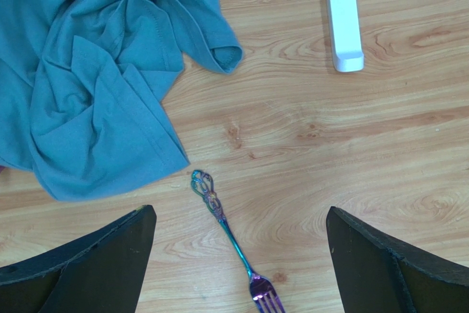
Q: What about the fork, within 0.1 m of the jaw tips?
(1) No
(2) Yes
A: (1) No
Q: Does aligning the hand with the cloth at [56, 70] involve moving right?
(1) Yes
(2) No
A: (2) No
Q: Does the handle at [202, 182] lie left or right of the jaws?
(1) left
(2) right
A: (1) left
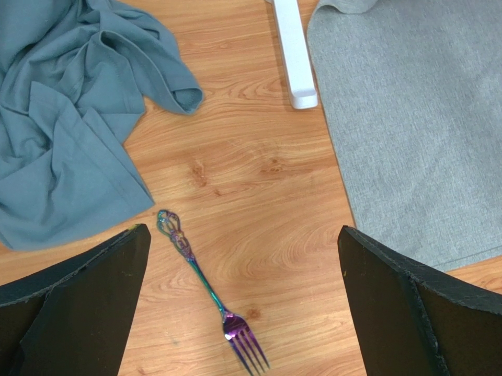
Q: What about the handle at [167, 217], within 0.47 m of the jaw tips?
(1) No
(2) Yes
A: (2) Yes
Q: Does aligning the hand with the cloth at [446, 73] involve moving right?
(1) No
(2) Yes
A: (2) Yes
